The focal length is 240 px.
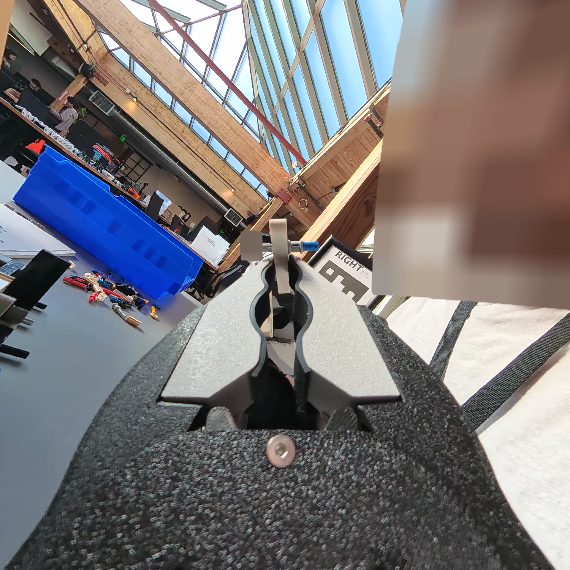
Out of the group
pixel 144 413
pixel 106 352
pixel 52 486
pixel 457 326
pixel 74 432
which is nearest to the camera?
pixel 144 413

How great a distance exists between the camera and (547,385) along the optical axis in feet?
0.445

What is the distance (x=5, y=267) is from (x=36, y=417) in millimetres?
136

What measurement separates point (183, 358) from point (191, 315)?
2.2cm

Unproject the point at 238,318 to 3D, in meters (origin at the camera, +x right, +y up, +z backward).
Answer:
(-0.017, -0.013, -0.090)

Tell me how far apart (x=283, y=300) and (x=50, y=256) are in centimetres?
15.9

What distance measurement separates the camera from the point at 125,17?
13.706 ft

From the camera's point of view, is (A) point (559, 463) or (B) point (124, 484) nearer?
(B) point (124, 484)

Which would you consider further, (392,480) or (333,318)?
(333,318)

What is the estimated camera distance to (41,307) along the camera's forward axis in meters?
0.210

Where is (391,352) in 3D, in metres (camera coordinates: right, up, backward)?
(0.034, -0.022, -0.077)

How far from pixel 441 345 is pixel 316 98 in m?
6.181

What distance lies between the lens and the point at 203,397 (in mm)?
64

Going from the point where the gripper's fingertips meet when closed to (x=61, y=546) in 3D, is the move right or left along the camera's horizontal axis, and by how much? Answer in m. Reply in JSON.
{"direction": "left", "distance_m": 0.037}

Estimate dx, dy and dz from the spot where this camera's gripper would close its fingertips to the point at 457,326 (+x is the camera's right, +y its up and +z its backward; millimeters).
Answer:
(142, -48, -44)

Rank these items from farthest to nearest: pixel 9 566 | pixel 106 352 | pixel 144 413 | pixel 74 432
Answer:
pixel 106 352 → pixel 74 432 → pixel 144 413 → pixel 9 566

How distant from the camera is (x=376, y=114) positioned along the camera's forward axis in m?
2.576

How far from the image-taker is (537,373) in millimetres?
156

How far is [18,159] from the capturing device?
8.360 feet

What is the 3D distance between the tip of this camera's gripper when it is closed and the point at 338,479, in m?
0.119

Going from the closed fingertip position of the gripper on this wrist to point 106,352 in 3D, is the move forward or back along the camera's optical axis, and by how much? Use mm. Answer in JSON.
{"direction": "forward", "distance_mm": 70}

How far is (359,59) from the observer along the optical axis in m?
3.517

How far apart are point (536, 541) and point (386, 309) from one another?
2528 mm

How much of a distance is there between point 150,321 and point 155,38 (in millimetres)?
6456

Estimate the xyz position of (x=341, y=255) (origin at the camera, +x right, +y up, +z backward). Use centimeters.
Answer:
(17.2, 8.9, -72.9)

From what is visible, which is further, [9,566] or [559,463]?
[559,463]

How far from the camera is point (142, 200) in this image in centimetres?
446.7
